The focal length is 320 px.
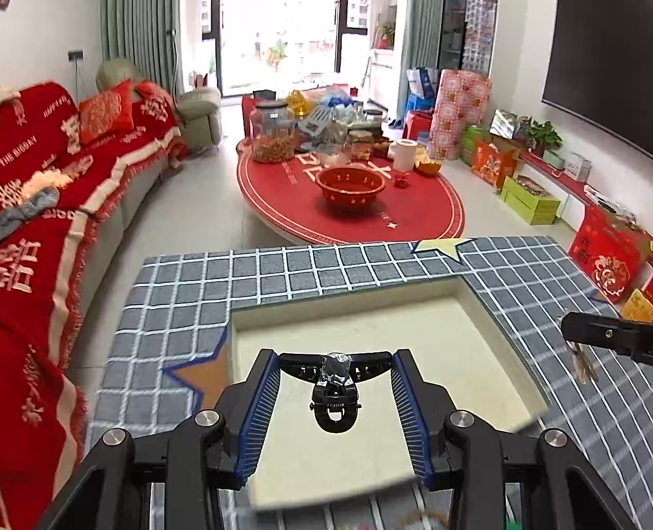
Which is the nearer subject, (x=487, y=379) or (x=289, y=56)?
(x=487, y=379)

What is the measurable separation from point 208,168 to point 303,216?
1683mm

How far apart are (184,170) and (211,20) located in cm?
293.8

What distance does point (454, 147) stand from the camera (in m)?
2.400

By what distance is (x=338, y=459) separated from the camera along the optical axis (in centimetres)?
24.3

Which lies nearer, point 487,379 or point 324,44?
point 487,379

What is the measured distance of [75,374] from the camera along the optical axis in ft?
2.632

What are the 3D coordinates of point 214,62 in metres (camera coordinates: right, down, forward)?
(-1.579, -2.851, 3.653)

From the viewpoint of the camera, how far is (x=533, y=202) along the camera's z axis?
1.633 m

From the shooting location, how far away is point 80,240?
812 mm

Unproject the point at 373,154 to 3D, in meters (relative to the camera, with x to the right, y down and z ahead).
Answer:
(0.176, -0.419, 1.150)

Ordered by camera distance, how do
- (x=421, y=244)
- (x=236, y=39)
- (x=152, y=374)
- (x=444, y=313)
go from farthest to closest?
1. (x=236, y=39)
2. (x=421, y=244)
3. (x=444, y=313)
4. (x=152, y=374)

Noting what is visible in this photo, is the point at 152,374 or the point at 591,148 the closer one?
the point at 152,374

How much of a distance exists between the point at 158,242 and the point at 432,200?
1.256m

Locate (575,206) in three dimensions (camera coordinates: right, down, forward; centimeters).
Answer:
(150.9, -37.5, 149.9)

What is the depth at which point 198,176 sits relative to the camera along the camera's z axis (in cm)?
204.9

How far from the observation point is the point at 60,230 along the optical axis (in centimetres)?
74.6

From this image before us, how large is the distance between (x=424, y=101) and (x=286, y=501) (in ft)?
10.553

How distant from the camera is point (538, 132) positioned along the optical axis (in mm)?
1859

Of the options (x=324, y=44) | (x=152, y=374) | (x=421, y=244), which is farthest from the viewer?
(x=324, y=44)

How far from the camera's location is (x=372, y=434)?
262 mm

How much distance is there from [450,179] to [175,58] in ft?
8.993

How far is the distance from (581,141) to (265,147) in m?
2.078
